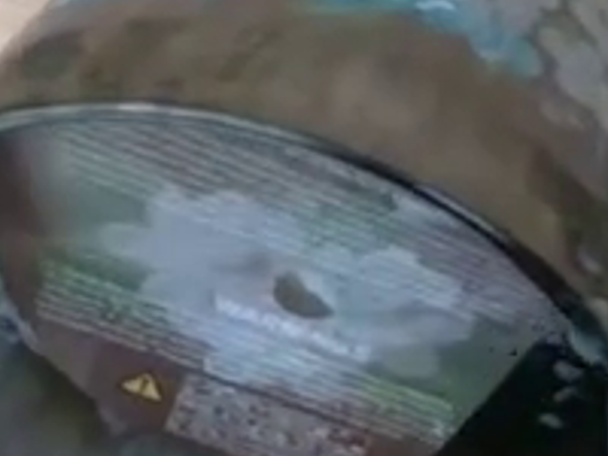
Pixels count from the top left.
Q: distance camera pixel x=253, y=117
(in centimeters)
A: 8.3 centimeters
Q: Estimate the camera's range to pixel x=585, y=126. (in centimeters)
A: 9.6 centimeters
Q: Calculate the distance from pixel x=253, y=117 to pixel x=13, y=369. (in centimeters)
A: 5.5 centimeters
